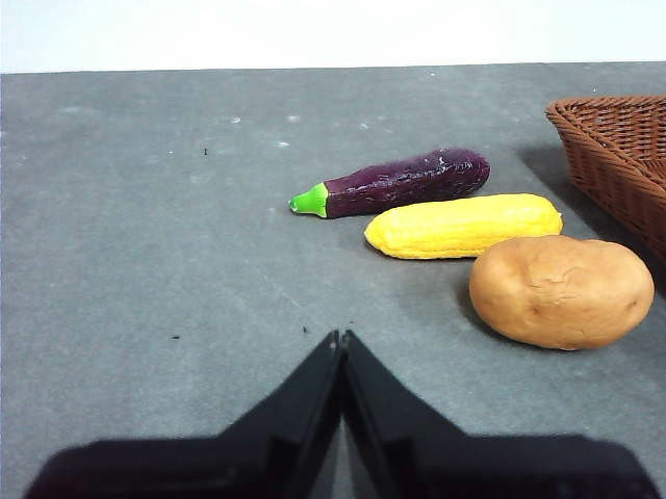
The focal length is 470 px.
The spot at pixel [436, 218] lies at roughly 0.32 meters from the camera.
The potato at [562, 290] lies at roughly 0.24 meters from the camera.
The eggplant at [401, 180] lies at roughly 0.37 meters from the camera.
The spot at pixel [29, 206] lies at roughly 0.37 meters from the camera.
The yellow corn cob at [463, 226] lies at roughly 0.32 meters from the camera.
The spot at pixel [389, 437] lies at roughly 0.08 meters from the camera.
